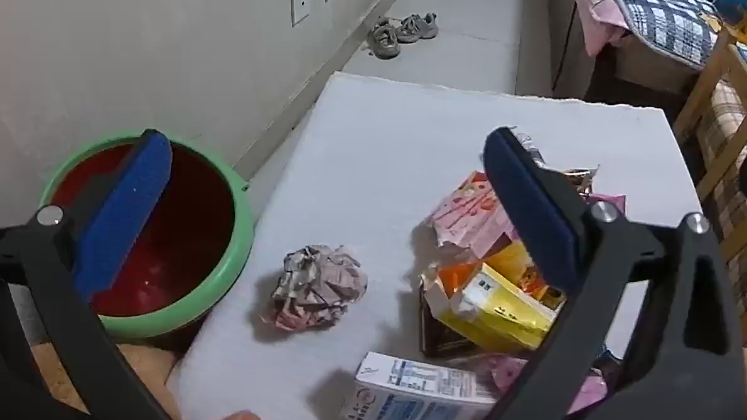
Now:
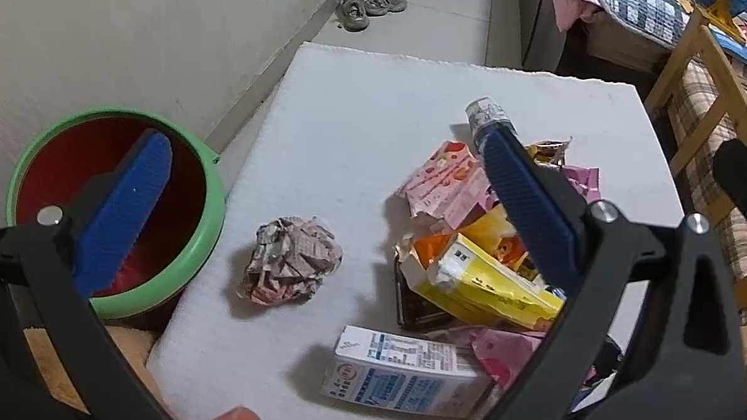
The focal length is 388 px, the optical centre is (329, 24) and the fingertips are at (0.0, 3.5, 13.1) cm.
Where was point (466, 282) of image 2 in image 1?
[488, 311]
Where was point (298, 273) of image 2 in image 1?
[322, 300]
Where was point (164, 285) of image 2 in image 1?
[189, 307]
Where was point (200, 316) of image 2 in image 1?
[224, 339]
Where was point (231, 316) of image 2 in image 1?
[255, 340]
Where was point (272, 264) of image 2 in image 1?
[297, 291]
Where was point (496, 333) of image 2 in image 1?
[516, 361]
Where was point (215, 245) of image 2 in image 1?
[242, 270]
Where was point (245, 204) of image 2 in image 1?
[274, 231]
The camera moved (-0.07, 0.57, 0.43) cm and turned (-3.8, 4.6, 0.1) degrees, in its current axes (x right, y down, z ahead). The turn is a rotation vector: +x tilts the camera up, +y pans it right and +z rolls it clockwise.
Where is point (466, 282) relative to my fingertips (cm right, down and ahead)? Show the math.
Same point in image 1: (488, 311)
Lens distortion: too large to triangulate
Estimated depth ≈ 19.9 cm
Right of the camera ≈ 8.9 cm
Down from the camera ≈ 16.8 cm
From the fingertips = (right, down, depth) - fingertips = (8.9, 16.8, 19.9) - (0.0, 3.5, 13.1) = (8.9, 13.3, 6.8) cm
Would the fingertips close on that exact spot? no
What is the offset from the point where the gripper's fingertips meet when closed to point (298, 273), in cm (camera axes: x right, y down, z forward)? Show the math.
Same point in image 1: (322, 300)
Lens distortion: too large to triangulate
Estimated depth ≈ 24.3 cm
Right of the camera ≈ -2.3 cm
Down from the camera ≈ 18.4 cm
From the fingertips = (right, down, depth) - fingertips = (-2.3, 18.4, 24.3) - (0.0, 3.5, 13.1) = (-2.3, 14.9, 11.2) cm
Would the fingertips close on that exact spot? no
